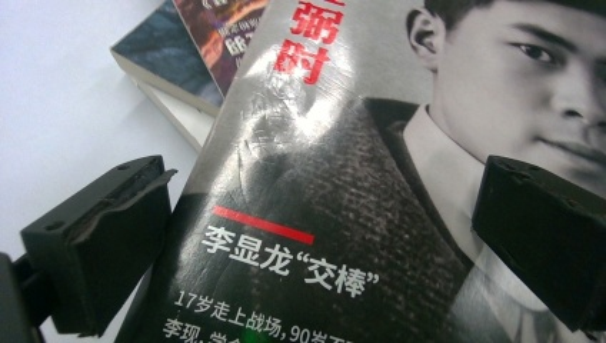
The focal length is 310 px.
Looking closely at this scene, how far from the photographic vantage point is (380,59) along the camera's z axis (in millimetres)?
106

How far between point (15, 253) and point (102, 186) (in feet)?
0.24

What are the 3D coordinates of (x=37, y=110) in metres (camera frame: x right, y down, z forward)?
(-0.116, -0.026, 0.135)

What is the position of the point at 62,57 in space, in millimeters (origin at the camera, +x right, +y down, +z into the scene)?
(-114, -54, 147)

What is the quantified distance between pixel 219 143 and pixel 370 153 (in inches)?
1.78

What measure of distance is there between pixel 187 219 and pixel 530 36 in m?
0.14

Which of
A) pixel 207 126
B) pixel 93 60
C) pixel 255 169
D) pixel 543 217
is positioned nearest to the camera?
pixel 543 217

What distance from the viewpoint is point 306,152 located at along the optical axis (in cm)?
9.2

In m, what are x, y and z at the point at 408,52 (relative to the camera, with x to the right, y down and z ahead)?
(0.038, -0.042, 0.109)

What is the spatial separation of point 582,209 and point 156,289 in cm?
9.5

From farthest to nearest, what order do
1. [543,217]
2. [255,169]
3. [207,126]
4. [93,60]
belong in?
[93,60]
[207,126]
[255,169]
[543,217]

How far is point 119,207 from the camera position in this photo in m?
0.07

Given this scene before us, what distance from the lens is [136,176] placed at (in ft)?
0.25

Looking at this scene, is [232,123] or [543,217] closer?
[543,217]

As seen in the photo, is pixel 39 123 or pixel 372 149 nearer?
pixel 372 149

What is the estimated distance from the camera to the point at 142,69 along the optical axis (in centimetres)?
11.6

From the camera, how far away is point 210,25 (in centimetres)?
11.9

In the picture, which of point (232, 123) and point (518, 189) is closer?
point (518, 189)

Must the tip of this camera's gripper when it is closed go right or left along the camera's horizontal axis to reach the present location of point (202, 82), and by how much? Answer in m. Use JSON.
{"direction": "left", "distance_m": 0.048}

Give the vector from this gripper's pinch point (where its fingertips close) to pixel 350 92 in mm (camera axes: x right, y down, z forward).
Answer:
(5, -32, -12)

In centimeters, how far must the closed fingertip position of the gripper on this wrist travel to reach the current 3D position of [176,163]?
6.7

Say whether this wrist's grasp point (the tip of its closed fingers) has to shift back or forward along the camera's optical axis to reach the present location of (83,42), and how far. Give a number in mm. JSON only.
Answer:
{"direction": "forward", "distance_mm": 38}

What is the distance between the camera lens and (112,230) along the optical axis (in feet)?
0.20

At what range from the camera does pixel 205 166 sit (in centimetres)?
8.9

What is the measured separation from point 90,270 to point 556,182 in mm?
101

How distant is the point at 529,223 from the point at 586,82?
0.08 meters

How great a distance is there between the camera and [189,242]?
0.08m
